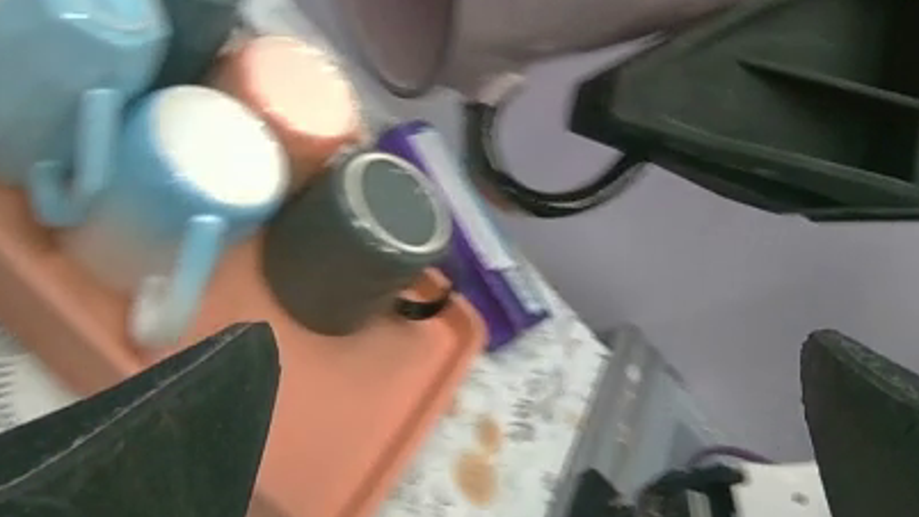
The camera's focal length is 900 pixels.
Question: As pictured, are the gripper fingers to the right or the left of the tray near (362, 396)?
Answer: right

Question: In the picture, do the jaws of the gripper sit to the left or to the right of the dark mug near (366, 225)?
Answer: right

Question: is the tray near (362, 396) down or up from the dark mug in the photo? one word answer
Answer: down

